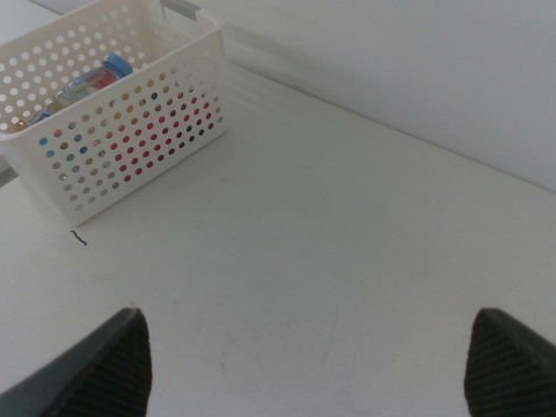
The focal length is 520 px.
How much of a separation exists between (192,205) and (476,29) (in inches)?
13.41

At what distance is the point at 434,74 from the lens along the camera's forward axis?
0.562 m

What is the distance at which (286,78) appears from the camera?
74.4 centimetres

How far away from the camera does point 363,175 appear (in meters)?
0.600

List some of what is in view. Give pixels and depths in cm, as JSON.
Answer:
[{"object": "dustbin", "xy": [130, 138], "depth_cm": 55.4}]

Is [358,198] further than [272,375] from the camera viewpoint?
Yes

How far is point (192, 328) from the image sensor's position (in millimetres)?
483

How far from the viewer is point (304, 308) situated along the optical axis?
0.489m

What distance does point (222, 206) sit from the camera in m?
0.583

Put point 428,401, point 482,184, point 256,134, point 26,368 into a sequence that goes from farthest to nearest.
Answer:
point 256,134
point 482,184
point 26,368
point 428,401

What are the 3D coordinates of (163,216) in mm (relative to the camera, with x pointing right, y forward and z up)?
(-126, 581, -8)

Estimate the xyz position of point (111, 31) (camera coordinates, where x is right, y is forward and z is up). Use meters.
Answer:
(-0.209, 0.664, 0.223)

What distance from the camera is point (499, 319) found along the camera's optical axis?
0.107 metres

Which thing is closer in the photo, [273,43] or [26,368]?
[26,368]

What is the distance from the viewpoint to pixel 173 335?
48.0 centimetres

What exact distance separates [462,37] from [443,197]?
0.164 metres

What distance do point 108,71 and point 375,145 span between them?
338 mm

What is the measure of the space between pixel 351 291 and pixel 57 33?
44.6 cm
